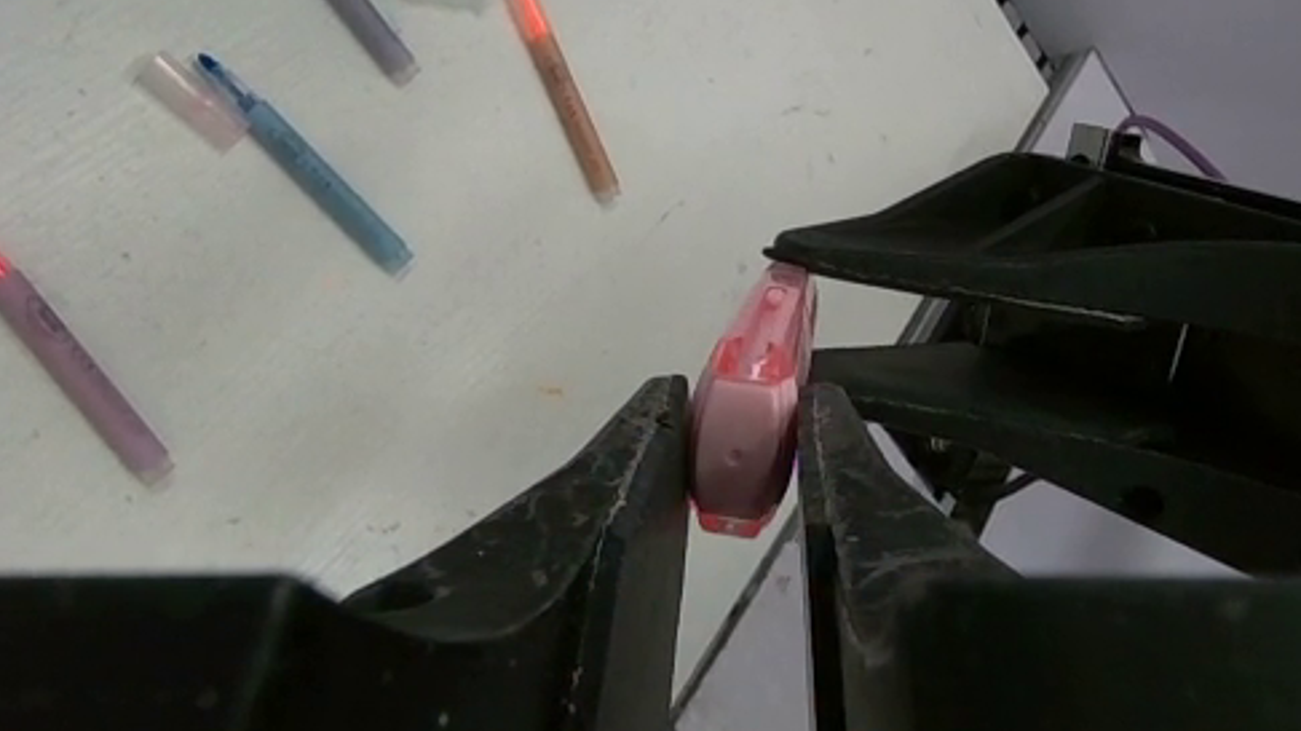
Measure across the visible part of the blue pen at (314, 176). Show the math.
Actual size ≈ 10.7 cm
Endpoints: (198, 56), (403, 267)
Size in the image = √((403 − 198)² + (267 − 56)²) = 294 px
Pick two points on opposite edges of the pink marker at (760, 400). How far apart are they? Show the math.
Actual size ≈ 1.4 cm
Endpoints: (698, 390), (796, 406)
Size in the image = √((796 − 698)² + (406 − 390)²) = 99 px
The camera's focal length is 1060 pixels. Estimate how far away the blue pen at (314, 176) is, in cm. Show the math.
Distance from the camera = focal length × actual size ÷ size in the image = 1060 × 10.7 ÷ 294 = 38.6 cm
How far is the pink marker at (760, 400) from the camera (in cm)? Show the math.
Distance from the camera = focal length × actual size ÷ size in the image = 1060 × 1.4 ÷ 99 = 15.0 cm
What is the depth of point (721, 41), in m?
0.566
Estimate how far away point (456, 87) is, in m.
0.456
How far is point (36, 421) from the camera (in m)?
0.336
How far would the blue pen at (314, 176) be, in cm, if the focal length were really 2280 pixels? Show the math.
Distance from the camera = focal length × actual size ÷ size in the image = 2280 × 10.7 ÷ 294 = 83.0 cm
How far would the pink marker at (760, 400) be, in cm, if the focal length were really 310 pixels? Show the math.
Distance from the camera = focal length × actual size ÷ size in the image = 310 × 1.4 ÷ 99 = 4.4 cm
